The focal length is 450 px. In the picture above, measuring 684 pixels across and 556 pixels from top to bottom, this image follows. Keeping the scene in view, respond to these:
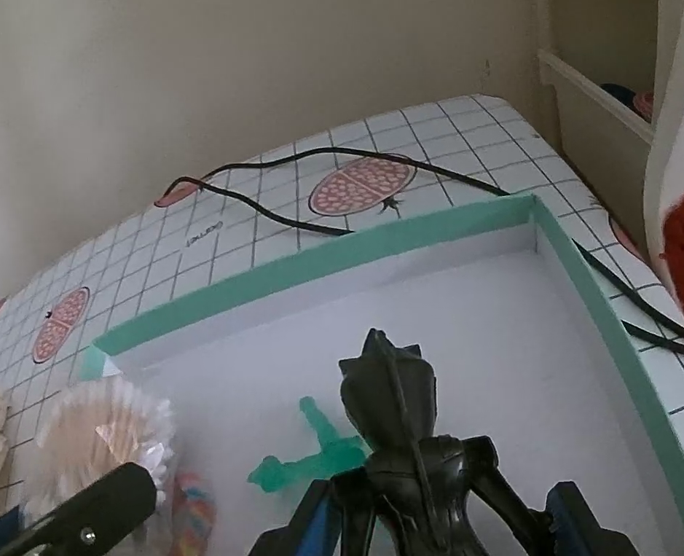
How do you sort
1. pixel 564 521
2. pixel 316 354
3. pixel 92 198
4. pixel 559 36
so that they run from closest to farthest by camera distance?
pixel 564 521 → pixel 316 354 → pixel 559 36 → pixel 92 198

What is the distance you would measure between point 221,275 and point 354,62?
256mm

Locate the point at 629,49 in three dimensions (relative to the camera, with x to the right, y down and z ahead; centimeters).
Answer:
(26.6, -25.3, 34.7)

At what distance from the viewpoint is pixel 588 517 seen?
0.243 feet

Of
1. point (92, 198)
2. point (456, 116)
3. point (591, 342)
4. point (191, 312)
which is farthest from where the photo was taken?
point (92, 198)

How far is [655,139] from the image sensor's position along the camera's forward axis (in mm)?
152

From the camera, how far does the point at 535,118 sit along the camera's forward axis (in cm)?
42.6

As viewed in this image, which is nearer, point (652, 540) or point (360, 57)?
point (652, 540)

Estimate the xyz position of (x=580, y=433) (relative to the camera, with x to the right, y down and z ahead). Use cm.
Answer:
(7.8, 4.9, 12.5)

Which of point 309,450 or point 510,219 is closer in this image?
point 309,450

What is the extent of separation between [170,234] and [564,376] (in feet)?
0.95

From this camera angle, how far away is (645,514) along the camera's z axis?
3.89 inches

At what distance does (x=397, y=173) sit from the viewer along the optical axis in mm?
281

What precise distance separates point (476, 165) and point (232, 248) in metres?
0.16

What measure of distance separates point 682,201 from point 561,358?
3.99 inches

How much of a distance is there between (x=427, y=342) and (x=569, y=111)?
0.31m

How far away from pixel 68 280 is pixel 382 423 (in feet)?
1.20

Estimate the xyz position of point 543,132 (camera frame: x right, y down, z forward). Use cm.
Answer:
(20.3, -16.5, 42.8)

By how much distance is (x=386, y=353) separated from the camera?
11.8cm

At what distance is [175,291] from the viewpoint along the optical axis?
0.888 ft

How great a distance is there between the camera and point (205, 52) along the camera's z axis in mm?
380

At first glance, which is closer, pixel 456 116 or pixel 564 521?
pixel 564 521

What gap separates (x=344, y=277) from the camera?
0.653 ft
